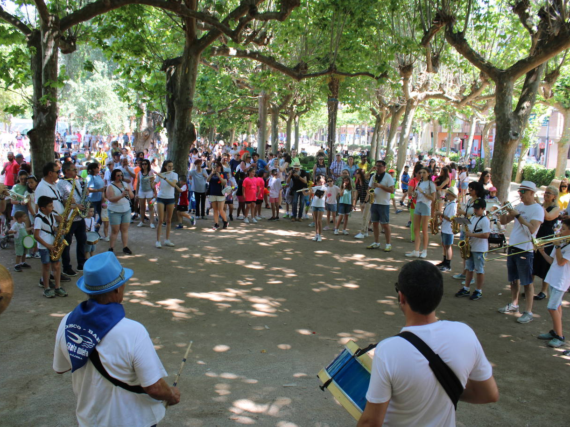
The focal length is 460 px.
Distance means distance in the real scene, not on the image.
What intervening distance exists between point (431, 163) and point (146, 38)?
980 centimetres

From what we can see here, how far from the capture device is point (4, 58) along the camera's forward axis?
9136 mm

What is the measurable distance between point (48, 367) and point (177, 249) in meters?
5.41

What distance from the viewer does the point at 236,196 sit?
1559 cm

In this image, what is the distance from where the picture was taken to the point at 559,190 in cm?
981

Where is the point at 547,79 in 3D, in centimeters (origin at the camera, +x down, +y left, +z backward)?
(-416, -818, -1430)

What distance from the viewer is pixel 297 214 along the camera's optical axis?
14.8 m

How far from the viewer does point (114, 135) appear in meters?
41.1

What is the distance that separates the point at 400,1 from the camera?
13709 millimetres

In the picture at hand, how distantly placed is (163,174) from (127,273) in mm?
7825

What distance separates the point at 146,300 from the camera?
6.99m

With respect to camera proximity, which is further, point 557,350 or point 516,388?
point 557,350

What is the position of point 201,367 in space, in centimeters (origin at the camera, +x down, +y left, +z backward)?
(165, 89, -496)

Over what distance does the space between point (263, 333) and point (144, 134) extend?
16.8 metres

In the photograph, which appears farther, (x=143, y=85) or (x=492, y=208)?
(x=143, y=85)

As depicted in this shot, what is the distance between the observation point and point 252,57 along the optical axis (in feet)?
43.4

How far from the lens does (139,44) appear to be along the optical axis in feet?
40.3

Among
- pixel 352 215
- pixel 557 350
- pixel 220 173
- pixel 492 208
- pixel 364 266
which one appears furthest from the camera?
pixel 352 215

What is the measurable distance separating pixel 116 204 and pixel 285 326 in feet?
15.1

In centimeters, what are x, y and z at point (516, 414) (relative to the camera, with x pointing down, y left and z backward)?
(186, -214, -425)

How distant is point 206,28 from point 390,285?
9.83 metres

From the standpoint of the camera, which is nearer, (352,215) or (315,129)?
(352,215)

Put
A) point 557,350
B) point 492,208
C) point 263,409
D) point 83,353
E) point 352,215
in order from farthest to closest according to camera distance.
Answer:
point 352,215, point 492,208, point 557,350, point 263,409, point 83,353
